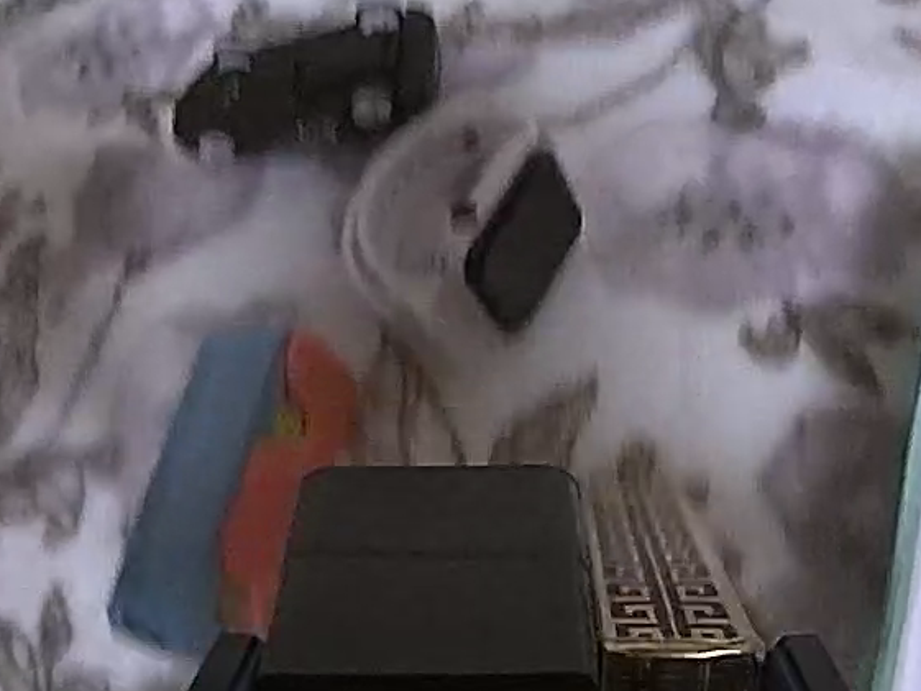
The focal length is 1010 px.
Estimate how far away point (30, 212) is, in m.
0.275
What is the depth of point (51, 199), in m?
0.275
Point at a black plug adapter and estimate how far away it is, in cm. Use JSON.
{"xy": [427, 665], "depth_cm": 10.3}
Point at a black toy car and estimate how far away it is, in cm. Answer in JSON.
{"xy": [355, 79], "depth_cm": 23.2}
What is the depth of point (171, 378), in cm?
23.3
